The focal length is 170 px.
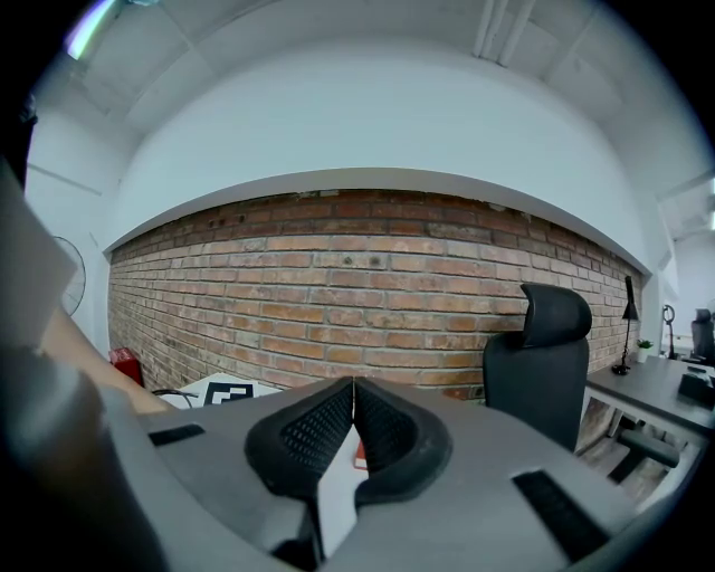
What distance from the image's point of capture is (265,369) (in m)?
0.513

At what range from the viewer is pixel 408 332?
477mm

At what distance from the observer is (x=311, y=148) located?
396 millimetres

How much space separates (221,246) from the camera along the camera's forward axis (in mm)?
563

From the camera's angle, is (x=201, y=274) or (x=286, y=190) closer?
(x=286, y=190)

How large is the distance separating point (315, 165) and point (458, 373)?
73.7 cm

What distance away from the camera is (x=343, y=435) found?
88 mm

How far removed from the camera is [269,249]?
0.537 meters

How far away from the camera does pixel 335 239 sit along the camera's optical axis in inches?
20.23

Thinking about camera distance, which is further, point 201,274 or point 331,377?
point 201,274

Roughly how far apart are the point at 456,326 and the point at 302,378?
51.0 cm

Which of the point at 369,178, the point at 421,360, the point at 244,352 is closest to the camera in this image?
the point at 369,178

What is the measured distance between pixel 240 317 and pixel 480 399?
88.2cm

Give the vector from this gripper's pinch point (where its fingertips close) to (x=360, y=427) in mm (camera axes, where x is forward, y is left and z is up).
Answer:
(-15, -9, -37)

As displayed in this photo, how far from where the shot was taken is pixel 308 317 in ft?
1.667

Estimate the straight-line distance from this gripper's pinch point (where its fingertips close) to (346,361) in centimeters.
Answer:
41.7

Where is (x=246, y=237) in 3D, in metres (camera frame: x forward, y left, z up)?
(0.551, 0.417, 0.194)

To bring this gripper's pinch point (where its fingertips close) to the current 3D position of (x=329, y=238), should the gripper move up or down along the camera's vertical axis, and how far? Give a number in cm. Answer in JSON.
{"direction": "up", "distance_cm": 21.3}

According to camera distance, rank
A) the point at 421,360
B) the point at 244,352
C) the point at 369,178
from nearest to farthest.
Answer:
the point at 369,178 → the point at 421,360 → the point at 244,352

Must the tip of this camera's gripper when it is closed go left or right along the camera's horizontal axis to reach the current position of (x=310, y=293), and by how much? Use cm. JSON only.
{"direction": "left", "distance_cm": 14.1}

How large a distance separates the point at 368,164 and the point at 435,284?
1.246 ft

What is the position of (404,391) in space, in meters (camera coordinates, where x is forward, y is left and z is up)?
(0.084, -0.026, -0.058)

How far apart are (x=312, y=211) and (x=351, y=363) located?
19.91 inches

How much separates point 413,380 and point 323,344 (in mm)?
298

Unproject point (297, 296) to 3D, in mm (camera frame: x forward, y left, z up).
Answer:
(516, 190, -24)

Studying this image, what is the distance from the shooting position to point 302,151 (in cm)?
39.8

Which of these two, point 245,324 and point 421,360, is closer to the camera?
point 421,360
